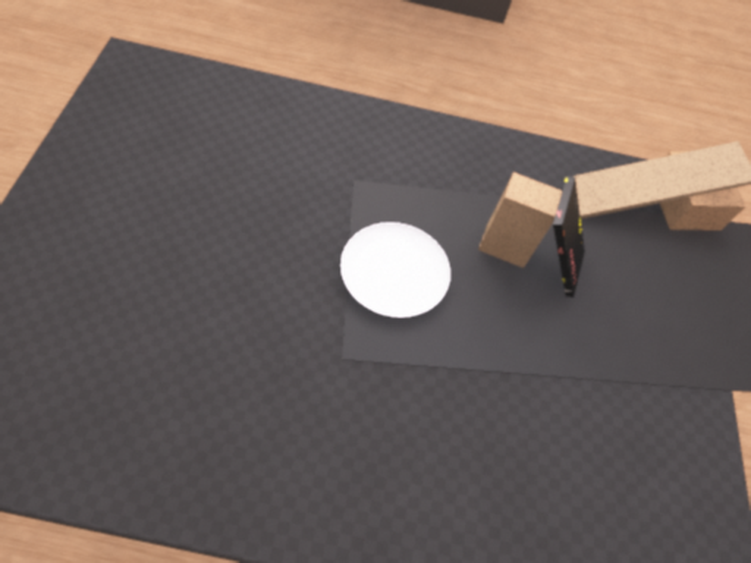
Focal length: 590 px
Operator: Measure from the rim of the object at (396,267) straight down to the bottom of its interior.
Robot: 11 millimeters
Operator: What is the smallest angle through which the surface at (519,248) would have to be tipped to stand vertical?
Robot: 0°
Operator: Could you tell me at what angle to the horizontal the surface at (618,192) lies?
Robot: 22°
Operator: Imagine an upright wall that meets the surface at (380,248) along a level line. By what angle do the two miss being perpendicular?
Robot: 1°
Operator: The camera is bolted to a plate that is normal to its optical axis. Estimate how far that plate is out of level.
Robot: 32°
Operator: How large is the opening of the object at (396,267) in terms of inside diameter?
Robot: 129 millimeters
